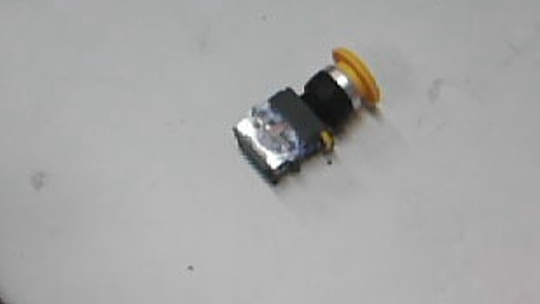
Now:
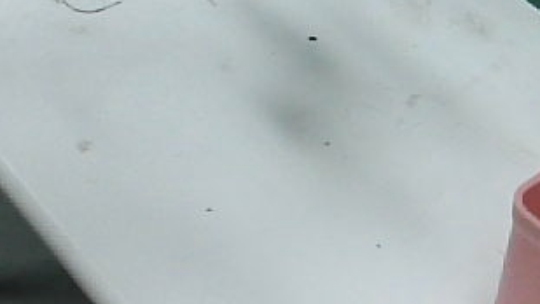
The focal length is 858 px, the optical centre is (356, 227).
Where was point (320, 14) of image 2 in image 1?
out of view
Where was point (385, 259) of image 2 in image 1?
out of view
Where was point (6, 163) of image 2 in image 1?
out of view
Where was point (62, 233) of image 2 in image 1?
out of view
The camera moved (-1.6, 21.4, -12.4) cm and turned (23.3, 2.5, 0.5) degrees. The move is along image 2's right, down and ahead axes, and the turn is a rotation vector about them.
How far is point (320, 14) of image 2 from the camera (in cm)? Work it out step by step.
Match in image 1: out of view, so can't triangulate
Estimated depth ≈ 66.2 cm
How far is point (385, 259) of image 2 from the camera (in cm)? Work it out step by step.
Match in image 1: out of view, so can't triangulate
Estimated depth ≈ 52.6 cm
